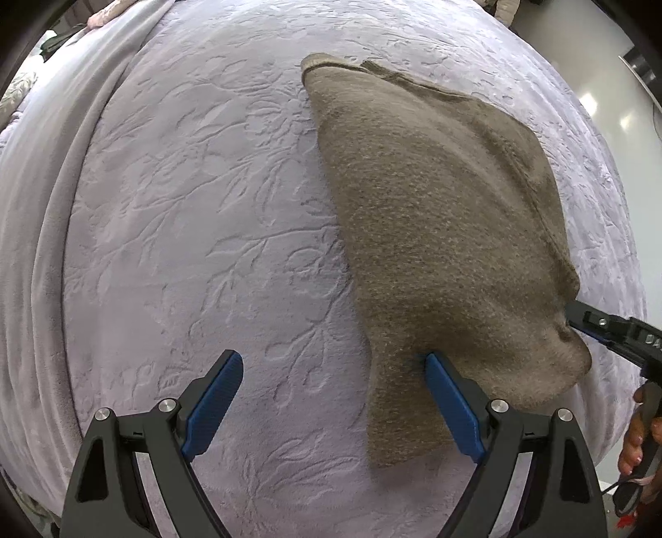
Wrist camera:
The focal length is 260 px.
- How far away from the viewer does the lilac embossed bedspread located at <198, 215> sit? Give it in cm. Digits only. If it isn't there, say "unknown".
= 15.6
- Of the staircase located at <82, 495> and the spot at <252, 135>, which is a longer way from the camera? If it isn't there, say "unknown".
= unknown
